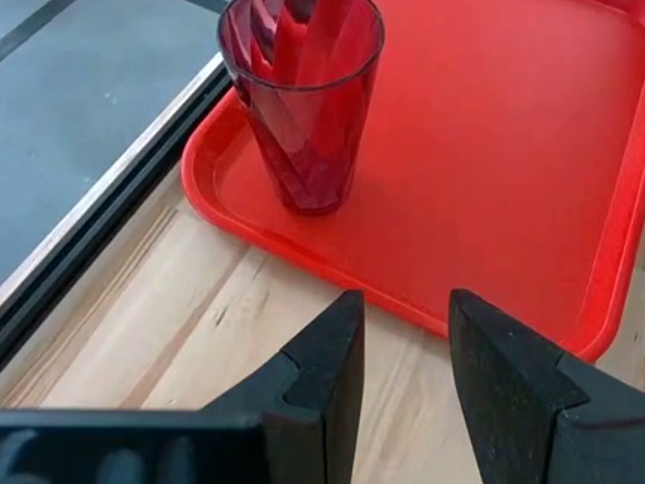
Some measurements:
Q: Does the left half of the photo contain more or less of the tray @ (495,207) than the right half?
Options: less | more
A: less
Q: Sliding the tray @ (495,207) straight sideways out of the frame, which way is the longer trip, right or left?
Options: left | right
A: left
